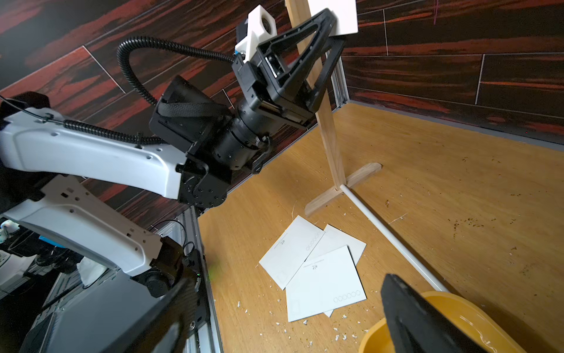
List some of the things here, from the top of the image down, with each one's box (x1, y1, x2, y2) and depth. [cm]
- white rod: [340, 184, 449, 292], 31.5 cm
- yellow plastic bowl: [359, 291, 525, 353], 24.7 cm

